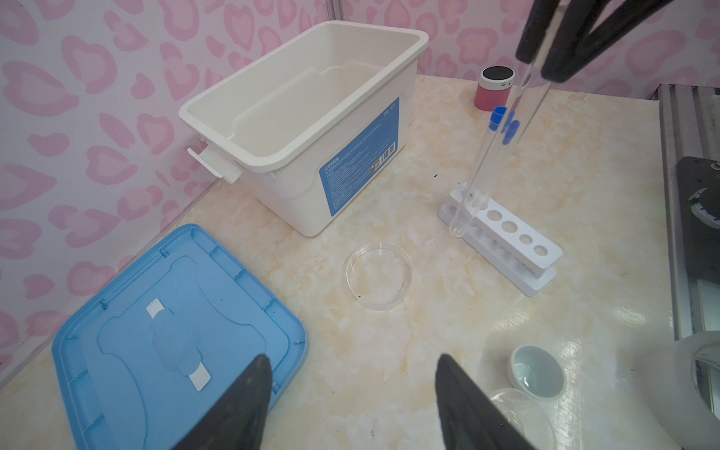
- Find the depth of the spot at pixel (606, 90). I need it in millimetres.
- 532 millimeters
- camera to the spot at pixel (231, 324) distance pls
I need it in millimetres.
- 345 millimeters
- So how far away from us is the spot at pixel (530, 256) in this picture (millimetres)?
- 284 millimeters
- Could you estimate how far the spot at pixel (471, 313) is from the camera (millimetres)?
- 308 millimeters
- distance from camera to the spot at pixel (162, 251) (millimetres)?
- 437 millimeters
